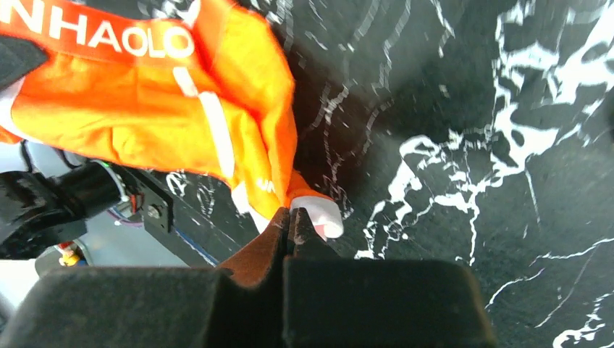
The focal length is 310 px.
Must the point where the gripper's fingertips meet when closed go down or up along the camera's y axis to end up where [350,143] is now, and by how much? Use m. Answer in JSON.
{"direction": "up", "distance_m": 0.040}

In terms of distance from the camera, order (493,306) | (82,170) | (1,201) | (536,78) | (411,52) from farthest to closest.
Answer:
1. (82,170)
2. (1,201)
3. (493,306)
4. (411,52)
5. (536,78)

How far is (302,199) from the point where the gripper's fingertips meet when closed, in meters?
0.029

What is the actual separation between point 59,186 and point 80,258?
19.57 inches

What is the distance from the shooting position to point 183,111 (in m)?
0.192

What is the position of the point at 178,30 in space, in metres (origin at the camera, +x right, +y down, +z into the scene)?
(-0.083, -0.094, 0.200)

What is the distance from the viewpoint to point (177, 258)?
0.452 m

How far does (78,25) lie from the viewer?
0.184 meters

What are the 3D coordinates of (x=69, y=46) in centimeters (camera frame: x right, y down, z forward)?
(-14.0, -7.7, 18.2)

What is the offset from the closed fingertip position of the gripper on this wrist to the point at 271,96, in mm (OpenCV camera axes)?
(-14, -66, 40)

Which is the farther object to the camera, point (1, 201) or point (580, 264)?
point (1, 201)

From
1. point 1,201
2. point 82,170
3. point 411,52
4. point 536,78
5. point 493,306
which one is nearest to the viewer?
point 536,78

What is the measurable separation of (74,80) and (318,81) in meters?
0.147

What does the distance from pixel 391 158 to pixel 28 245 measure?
37.2cm

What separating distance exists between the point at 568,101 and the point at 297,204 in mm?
135

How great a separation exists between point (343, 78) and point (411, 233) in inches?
4.41

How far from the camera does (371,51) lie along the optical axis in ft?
0.556

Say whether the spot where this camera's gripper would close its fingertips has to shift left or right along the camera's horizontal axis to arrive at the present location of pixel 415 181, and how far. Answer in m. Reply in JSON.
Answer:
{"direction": "right", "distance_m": 0.074}

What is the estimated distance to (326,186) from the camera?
23.4 cm

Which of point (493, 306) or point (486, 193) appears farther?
point (493, 306)

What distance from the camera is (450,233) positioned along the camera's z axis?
0.646 feet

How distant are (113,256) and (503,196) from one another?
0.687 meters

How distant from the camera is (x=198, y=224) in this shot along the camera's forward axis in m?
0.373

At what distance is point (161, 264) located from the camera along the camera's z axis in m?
0.498

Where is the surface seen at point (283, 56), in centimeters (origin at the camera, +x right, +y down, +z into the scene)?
(-1.5, -7.3, 18.9)

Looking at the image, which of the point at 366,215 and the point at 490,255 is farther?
the point at 366,215

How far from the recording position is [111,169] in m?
0.392
